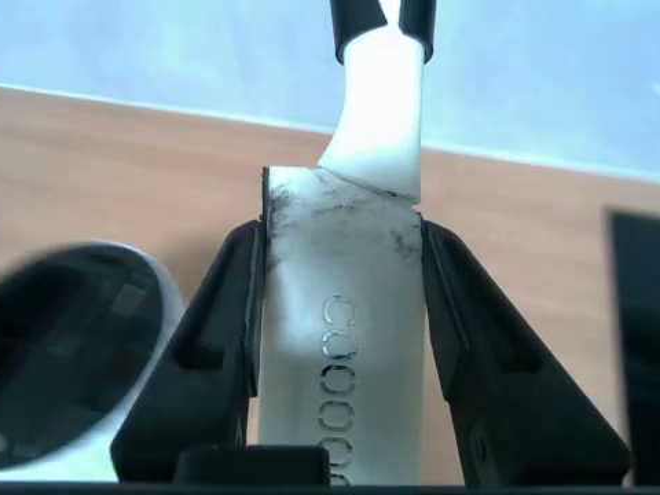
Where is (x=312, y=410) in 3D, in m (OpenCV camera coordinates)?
(-0.005, 0.042, 0.116)

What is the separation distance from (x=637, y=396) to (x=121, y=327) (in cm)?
46.5

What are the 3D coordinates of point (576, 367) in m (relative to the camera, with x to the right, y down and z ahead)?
(0.246, 0.121, 0.461)

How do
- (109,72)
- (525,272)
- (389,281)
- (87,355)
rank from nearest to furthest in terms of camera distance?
(389,281)
(87,355)
(525,272)
(109,72)

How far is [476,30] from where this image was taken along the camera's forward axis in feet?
1.699

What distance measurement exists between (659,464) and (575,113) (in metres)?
0.382

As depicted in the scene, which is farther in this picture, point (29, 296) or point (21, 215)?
point (21, 215)

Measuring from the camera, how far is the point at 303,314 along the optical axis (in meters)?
0.119

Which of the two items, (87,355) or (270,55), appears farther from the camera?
(270,55)

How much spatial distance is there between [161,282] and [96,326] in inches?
1.91

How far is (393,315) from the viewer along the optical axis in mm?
121

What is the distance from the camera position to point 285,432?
0.116 metres

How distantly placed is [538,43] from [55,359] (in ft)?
1.814

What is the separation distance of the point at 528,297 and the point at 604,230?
14.6 centimetres

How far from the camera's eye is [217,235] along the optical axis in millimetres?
600

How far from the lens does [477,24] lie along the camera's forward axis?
512mm

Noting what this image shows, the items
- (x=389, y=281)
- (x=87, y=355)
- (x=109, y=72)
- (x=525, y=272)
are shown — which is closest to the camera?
(x=389, y=281)

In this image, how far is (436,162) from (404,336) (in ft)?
1.823

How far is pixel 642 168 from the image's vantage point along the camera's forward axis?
582 millimetres

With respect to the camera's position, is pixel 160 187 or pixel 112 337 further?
pixel 160 187

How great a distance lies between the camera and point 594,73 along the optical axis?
515 millimetres

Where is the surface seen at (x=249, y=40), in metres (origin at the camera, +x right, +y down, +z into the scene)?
(-0.111, -0.285, 0.613)

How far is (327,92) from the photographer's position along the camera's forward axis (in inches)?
25.06
